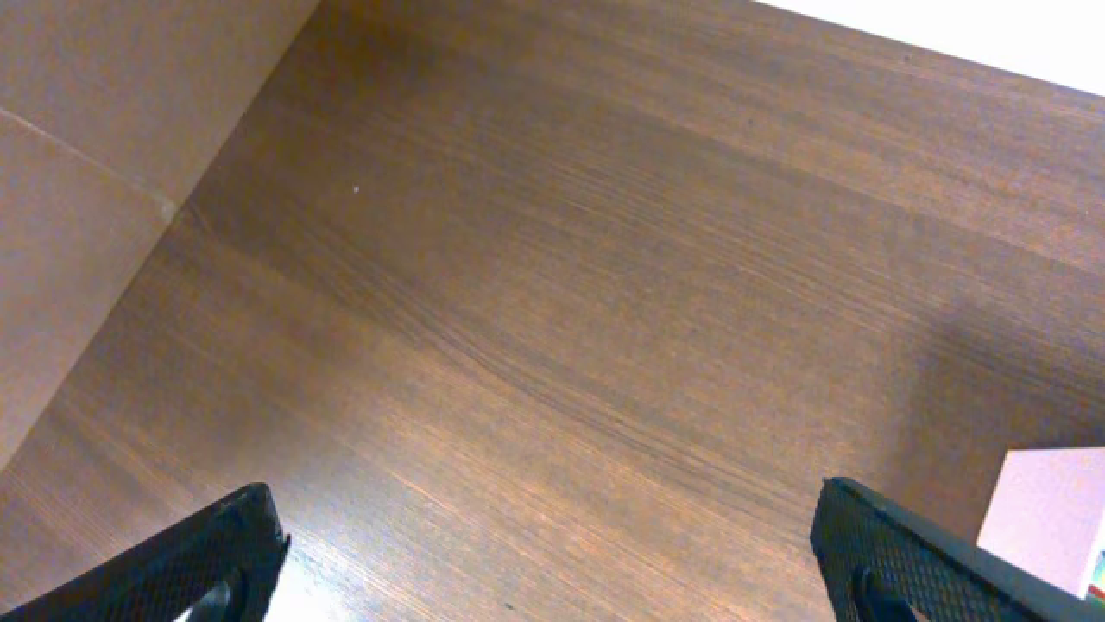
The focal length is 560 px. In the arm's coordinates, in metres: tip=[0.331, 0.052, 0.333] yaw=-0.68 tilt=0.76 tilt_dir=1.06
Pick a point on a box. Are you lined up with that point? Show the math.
Box: at (1050, 507)
Going straight down, the gripper lands at: (625, 489)
Offset right in the picture ≈ 0.243 m
Offset up in the picture ≈ -0.007 m
Picture right, in the arm's axes = (cos(yaw), sin(yaw)) = (cos(-0.68), sin(-0.68)) = (0.778, -0.629)
Picture up, in the arm's axes = (-sin(yaw), cos(yaw)) = (0.629, 0.778)
Move = offset right · picture right + offset up · picture up = 0.243 · (0.778, -0.629) + (-0.007) · (0.629, 0.778) = (0.185, -0.158) m
Target = tip + move = (0.331, 0.052) + (0.185, -0.158) = (0.516, -0.106) m
Length of the move = √(0.185² + (-0.158)²) = 0.243 m
Lined up (within 0.02 m)? 0.243 ≥ 0.02, so no
